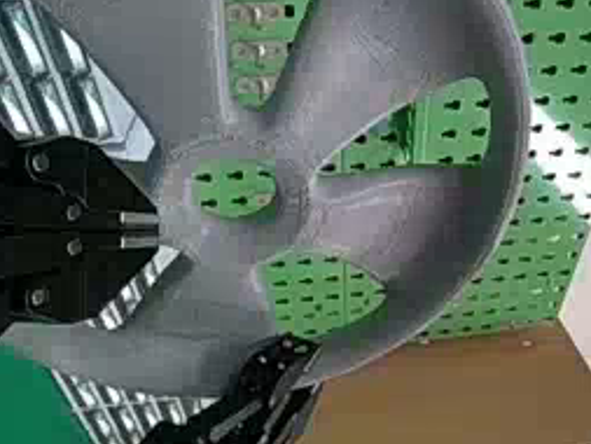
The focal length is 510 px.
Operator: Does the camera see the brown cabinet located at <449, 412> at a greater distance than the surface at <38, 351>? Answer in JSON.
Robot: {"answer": true}
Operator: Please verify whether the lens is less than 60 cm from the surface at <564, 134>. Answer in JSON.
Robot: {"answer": false}
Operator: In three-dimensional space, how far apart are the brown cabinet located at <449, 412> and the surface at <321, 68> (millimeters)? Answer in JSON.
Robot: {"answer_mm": 952}
